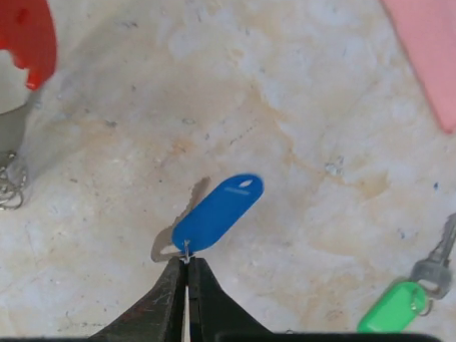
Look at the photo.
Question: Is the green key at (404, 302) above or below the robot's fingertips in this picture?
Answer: below

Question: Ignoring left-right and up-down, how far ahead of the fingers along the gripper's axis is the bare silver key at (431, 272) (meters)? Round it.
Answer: 0.04 m

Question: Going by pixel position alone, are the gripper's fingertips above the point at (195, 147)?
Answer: no

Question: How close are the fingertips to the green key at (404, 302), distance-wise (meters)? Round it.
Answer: 0.15 m

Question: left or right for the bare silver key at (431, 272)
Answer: right

